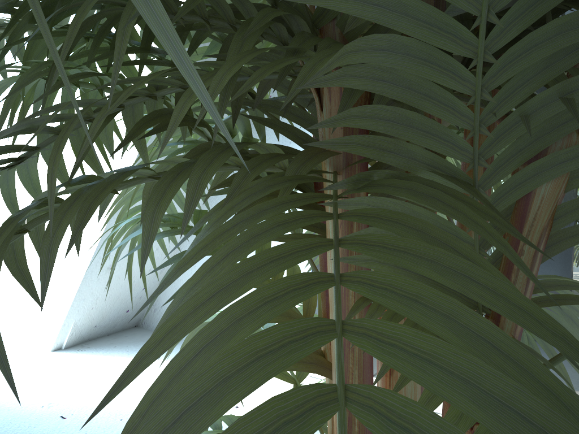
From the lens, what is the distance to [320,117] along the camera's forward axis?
31 cm

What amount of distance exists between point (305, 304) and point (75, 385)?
1.64 m

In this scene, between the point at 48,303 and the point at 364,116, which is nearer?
the point at 364,116

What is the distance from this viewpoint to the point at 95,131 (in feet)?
0.74

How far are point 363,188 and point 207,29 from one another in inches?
7.1

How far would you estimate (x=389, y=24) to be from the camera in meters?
0.20

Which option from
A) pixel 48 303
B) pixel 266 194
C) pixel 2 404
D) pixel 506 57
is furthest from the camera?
pixel 48 303

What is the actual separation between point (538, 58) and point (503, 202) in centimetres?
8

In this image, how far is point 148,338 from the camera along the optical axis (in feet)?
7.50

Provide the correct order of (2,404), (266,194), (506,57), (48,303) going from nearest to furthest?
(506,57)
(266,194)
(2,404)
(48,303)

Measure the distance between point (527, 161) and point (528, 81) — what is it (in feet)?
0.16

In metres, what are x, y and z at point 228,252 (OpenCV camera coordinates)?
(-0.03, 0.01, 0.21)

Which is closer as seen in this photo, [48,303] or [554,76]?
[554,76]

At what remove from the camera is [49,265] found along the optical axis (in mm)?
247

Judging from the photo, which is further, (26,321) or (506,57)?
(26,321)

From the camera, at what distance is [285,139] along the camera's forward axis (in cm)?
186

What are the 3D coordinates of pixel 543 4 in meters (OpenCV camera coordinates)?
(0.10, -0.08, 0.19)

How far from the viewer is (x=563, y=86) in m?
0.22

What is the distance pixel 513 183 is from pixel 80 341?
227 centimetres

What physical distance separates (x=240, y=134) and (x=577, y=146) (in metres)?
0.38

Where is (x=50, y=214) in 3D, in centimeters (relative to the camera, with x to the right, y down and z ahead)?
(-11, 0, 24)

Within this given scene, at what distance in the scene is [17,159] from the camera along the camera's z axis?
30 cm

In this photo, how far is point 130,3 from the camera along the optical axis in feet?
0.81
